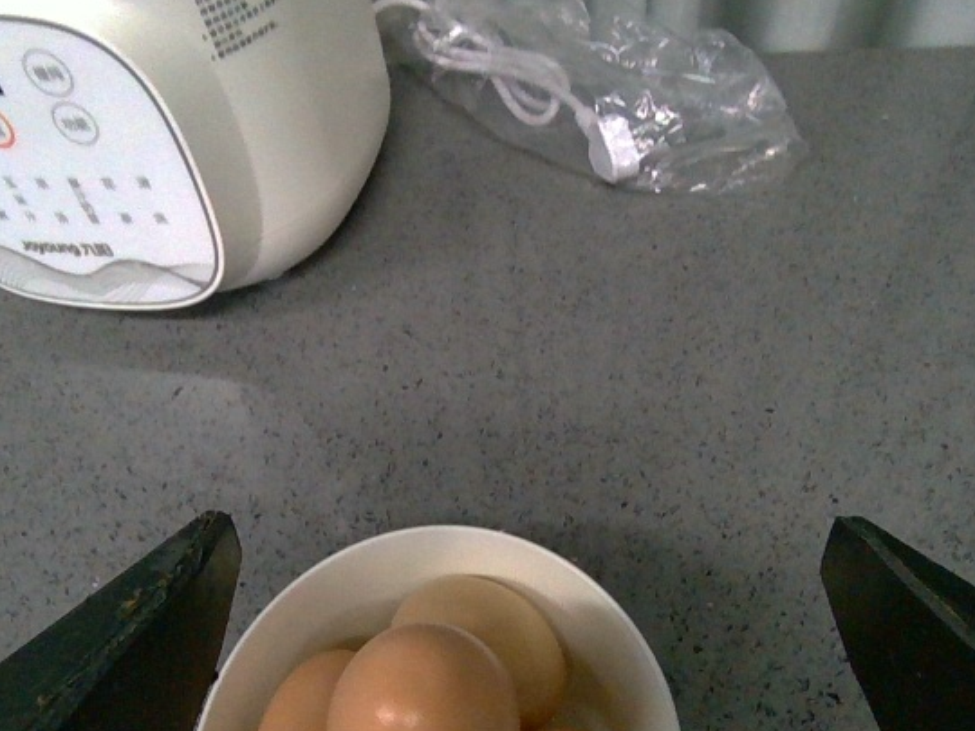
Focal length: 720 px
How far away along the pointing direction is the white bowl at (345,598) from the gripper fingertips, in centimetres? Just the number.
7
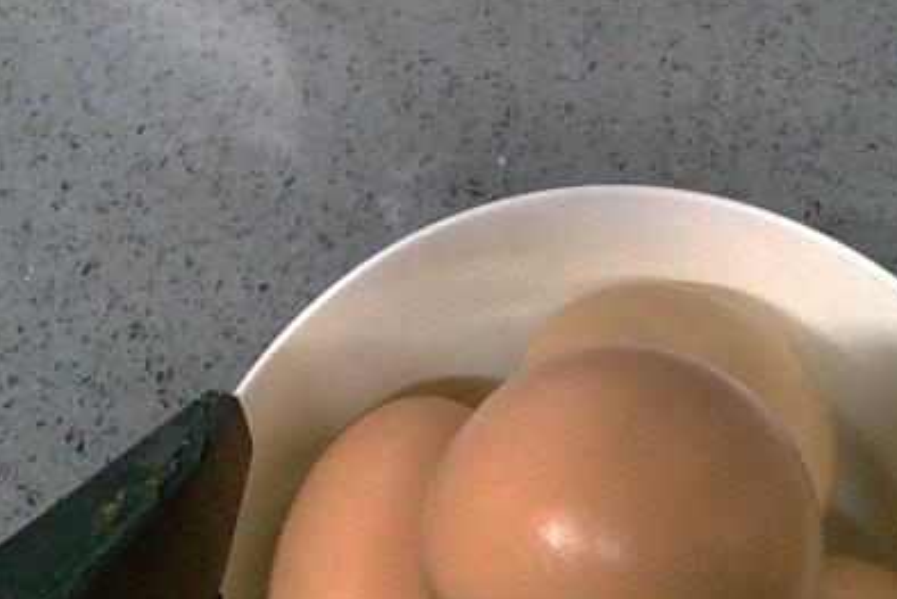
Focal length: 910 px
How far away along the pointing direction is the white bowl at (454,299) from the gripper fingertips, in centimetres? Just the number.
4
